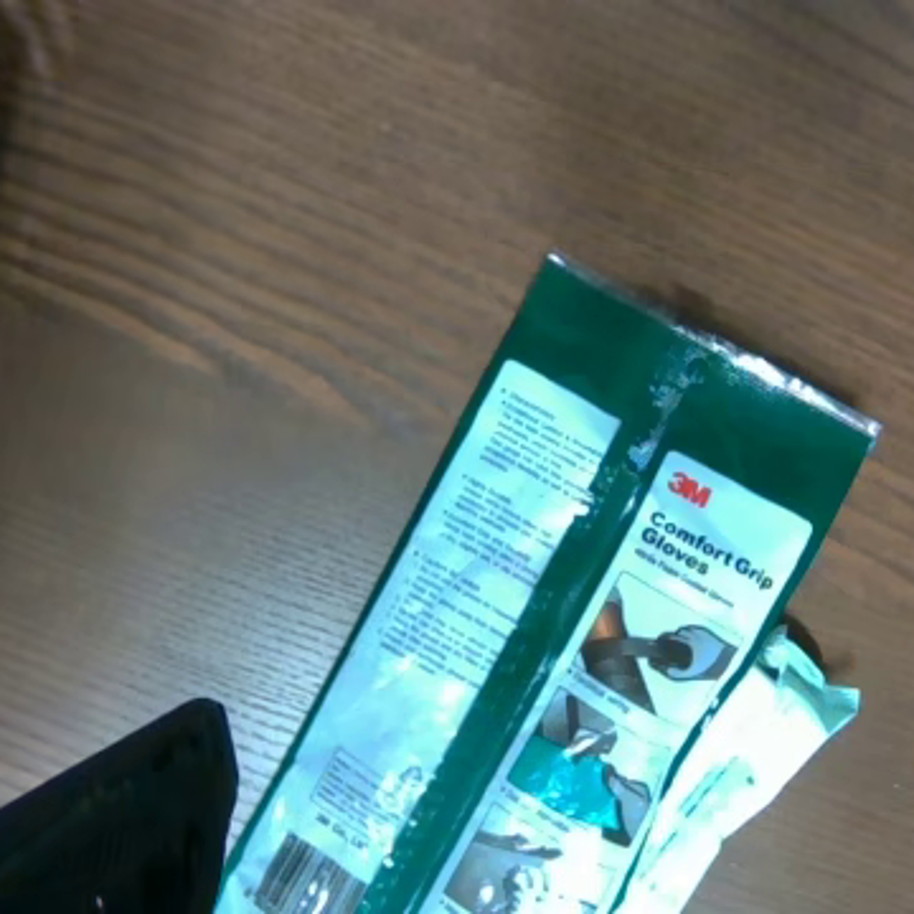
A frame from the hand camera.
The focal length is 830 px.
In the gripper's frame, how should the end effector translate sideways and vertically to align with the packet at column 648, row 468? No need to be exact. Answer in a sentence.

Go 0.03 m right and 0.06 m down.

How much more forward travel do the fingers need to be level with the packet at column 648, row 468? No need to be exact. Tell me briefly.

0.20 m forward.

